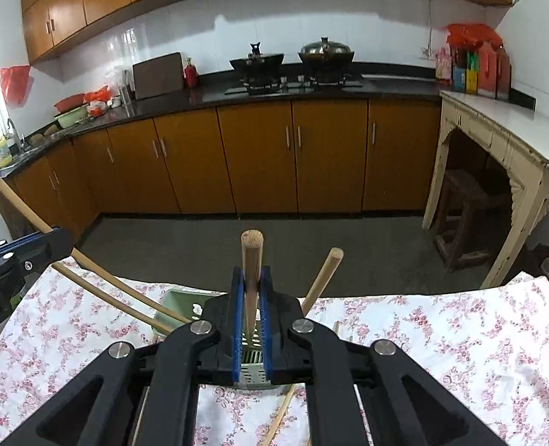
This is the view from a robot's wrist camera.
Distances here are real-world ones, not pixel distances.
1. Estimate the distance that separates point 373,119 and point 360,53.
roughly 2.1 ft
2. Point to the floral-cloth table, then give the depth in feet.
446,338, 1.1 ft
